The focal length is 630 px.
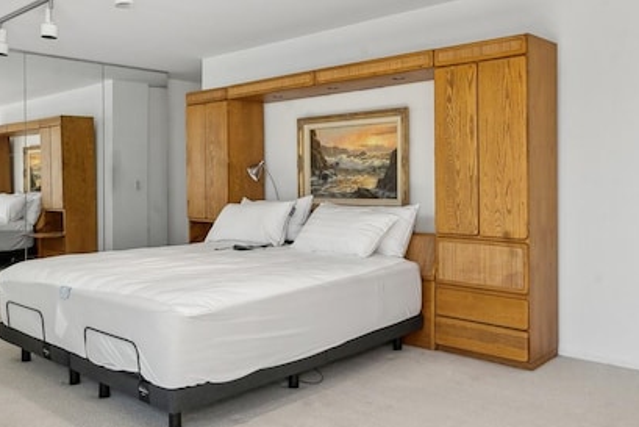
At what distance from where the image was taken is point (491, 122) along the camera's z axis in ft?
13.1

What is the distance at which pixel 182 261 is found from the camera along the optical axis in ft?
13.3

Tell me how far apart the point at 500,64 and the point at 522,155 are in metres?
0.58

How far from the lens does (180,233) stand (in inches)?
321

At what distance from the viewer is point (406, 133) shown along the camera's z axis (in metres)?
4.93

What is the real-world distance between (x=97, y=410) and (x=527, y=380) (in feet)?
7.85

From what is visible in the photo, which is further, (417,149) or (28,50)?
(28,50)

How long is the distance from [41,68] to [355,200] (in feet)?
12.2

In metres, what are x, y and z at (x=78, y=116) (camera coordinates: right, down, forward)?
(-2.68, -1.08, 6.80)

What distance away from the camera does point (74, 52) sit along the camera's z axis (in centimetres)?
634

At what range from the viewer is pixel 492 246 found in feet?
13.2

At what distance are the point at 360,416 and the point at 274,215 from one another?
7.27ft

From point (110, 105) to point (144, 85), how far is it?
1.86 ft

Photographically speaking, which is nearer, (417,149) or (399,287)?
(399,287)

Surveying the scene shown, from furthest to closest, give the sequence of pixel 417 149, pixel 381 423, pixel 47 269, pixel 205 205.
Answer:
pixel 205 205, pixel 417 149, pixel 47 269, pixel 381 423

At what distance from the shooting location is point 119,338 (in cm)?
301

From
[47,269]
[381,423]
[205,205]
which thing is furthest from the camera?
[205,205]

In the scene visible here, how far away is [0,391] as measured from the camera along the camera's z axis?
3.41 metres

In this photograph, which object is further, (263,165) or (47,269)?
(263,165)

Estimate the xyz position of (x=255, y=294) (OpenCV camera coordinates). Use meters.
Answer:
(-0.32, 0.41, 3.15)

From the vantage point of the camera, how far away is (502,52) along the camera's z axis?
3.90 meters

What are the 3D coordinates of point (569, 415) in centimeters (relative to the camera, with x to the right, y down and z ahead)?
(123, 99, 319)

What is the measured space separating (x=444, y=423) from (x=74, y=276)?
2116mm
